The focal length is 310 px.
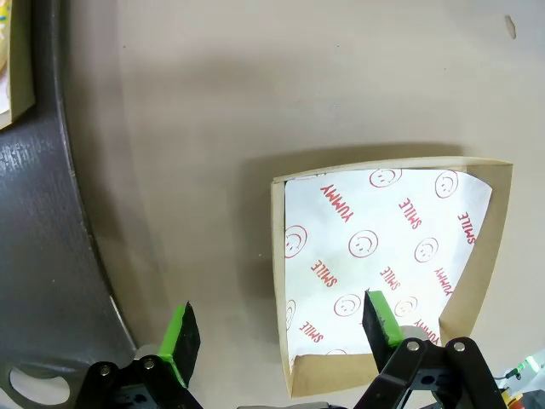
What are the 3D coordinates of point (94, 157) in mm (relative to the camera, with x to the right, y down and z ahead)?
(-92, -27, 141)

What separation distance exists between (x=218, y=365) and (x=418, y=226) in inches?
6.40

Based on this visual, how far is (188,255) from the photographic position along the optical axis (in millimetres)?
165

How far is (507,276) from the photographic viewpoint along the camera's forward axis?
19.7cm

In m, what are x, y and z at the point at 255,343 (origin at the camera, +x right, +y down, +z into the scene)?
(-0.011, 0.090, 0.192)

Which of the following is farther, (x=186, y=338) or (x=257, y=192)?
(x=257, y=192)

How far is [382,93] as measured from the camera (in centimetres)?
14.3

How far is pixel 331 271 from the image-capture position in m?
0.176

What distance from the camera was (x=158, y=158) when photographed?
14.5 cm

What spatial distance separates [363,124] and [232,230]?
87 mm

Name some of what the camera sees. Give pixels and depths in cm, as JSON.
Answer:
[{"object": "empty box", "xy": [388, 247], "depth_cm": 17.4}]

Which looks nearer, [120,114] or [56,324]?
[120,114]

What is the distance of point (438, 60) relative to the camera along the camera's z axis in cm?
13.7

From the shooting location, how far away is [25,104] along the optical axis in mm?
107

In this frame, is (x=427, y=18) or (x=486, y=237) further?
(x=486, y=237)

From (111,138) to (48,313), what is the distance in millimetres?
137

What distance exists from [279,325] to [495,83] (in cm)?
19.1

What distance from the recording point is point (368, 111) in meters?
0.145
